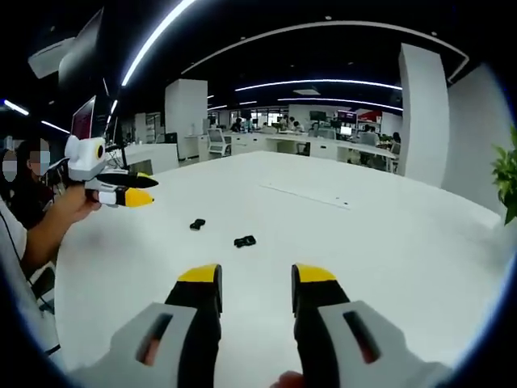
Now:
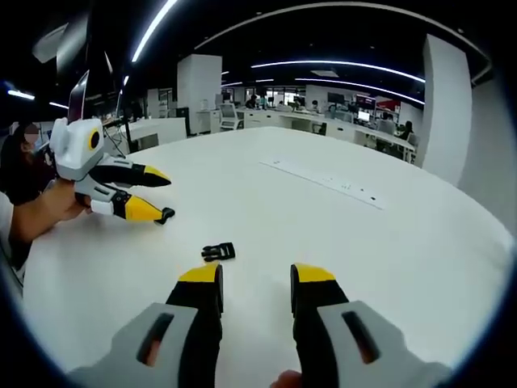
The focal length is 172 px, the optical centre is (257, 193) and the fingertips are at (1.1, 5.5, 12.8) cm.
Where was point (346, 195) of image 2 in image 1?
[333, 205]
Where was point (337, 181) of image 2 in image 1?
[323, 195]
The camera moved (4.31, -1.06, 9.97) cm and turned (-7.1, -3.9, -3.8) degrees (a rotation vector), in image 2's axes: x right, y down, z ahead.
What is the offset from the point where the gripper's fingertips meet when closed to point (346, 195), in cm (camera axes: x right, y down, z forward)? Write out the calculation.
Match in image 1: (333, 205)
Lens distortion: small
Corrected for the turn = (333, 205) rotated by (7.1, 3.9, 3.8) degrees = (347, 189)
Shift in y = 189 − 195 = -6 px, too small to triangulate
Estimated depth ≈ 27.6 cm
Right of the camera ≈ 15.6 cm
Down from the camera ≈ 0.2 cm
From the fingertips = (right, down, depth) − fingertips = (15.6, 0.2, 27.6) − (1.1, 5.5, 12.8) = (14.5, -5.3, 14.8) cm
Between the fingers? no
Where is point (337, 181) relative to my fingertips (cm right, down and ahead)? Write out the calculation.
Match in image 1: (323, 195)
Lens distortion: small
Corrected for the turn = (323, 195) rotated by (7.1, 3.9, 3.8) degrees = (338, 178)
Shift in y = 178 − 181 = -3 px, too small to triangulate
Estimated depth ≈ 32.3 cm
Right of the camera ≈ 16.1 cm
Down from the camera ≈ -2.5 cm
From the fingertips = (right, down, depth) − fingertips = (16.1, -2.5, 32.3) − (1.1, 5.5, 12.8) = (15.0, -8.0, 19.5) cm
Between the fingers? no
